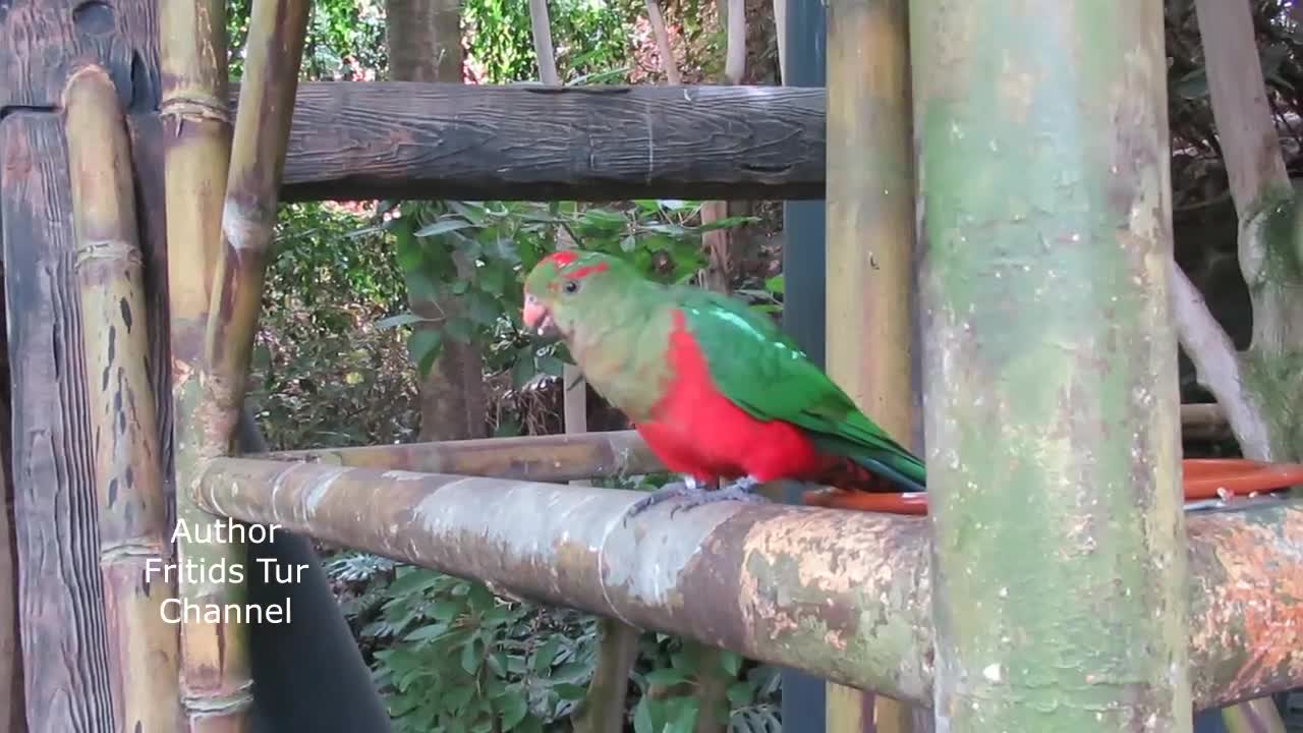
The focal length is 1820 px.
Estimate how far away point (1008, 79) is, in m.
0.697
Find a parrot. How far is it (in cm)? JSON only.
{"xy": [709, 386], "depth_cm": 118.4}
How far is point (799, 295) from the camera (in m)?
1.605
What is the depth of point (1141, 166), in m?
0.696
